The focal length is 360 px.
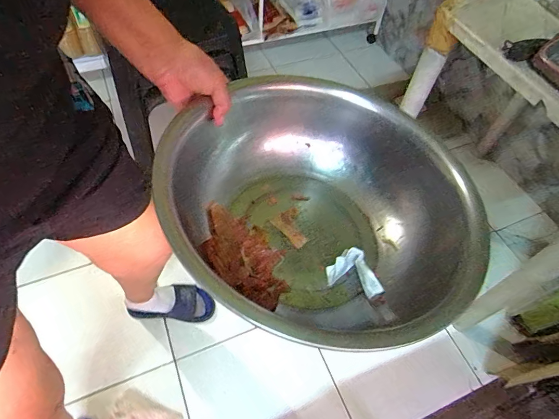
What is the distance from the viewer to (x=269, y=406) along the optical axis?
972 mm

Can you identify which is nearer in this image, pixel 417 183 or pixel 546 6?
pixel 417 183

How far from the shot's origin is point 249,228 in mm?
493

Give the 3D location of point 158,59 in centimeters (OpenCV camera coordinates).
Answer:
(-13.7, -17.1, 40.7)

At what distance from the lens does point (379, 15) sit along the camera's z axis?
5.593ft

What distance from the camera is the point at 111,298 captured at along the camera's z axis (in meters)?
1.052

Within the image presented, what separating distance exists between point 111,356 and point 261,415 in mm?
445

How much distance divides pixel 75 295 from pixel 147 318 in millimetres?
218

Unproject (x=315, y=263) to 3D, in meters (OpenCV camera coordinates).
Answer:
(0.049, 0.073, 0.485)

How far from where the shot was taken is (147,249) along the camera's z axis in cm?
63.5

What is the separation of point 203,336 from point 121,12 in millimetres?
871

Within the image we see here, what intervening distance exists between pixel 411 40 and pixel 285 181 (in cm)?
134.8

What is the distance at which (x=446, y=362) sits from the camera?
1062 mm

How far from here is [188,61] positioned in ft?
1.363

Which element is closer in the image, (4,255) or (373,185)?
(4,255)

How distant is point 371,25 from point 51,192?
176.4 cm

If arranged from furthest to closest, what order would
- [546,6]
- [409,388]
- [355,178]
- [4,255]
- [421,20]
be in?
[421,20]
[409,388]
[546,6]
[355,178]
[4,255]

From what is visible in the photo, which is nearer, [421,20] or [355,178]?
[355,178]

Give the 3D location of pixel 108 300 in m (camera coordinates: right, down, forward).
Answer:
(-0.498, 0.267, 1.048)

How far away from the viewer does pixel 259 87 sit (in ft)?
1.667

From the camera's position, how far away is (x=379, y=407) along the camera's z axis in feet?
3.190

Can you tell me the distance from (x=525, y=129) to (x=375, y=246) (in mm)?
1143

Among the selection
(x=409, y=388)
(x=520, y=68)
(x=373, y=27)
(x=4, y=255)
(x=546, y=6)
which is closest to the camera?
(x=4, y=255)
